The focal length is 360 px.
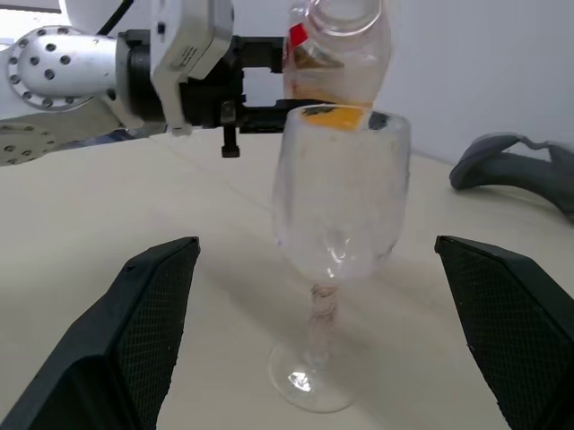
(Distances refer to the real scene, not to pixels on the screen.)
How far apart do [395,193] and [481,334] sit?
9.0 centimetres

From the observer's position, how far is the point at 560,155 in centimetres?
46.5

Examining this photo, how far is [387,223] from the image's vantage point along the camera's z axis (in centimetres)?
16.7

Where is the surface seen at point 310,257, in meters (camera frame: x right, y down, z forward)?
(0.015, 0.022, 0.173)

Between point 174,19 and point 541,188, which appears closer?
point 174,19

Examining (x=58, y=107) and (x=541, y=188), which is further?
(x=541, y=188)

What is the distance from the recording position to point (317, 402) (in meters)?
0.23

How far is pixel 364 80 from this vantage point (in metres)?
0.20

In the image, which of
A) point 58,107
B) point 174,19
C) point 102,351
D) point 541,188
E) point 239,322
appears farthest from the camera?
point 541,188

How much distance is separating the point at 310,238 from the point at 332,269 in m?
0.02

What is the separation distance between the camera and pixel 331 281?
0.18 m

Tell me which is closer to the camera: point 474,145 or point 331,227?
point 331,227

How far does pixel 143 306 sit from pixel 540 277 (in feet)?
0.26

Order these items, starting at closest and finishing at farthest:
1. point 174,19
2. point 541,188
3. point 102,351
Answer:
point 102,351 → point 174,19 → point 541,188

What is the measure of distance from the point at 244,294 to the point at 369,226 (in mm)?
179

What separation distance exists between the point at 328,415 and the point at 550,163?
47.2cm

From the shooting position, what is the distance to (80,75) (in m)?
0.21

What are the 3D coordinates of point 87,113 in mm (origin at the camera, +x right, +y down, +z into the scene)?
(-121, -62, 218)

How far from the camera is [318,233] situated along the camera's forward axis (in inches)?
6.57

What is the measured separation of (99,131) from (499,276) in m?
0.24

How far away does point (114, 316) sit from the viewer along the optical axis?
6.1 centimetres

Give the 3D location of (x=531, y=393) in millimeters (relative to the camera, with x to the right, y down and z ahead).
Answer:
(47, 34, 65)

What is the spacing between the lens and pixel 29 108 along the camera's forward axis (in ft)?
0.67
